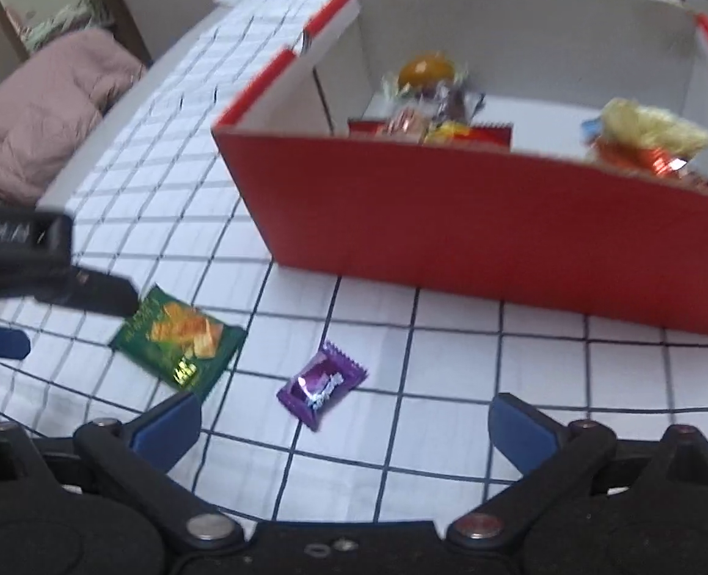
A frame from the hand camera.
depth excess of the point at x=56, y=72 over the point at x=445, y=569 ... 76 centimeters
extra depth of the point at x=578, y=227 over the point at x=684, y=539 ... 12 centimeters
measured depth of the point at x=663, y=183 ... 13 centimeters
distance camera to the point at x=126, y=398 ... 25 centimeters
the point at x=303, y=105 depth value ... 26 centimeters
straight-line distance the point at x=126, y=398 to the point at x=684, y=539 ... 28 centimeters
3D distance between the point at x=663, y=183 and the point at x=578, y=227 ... 4 centimeters
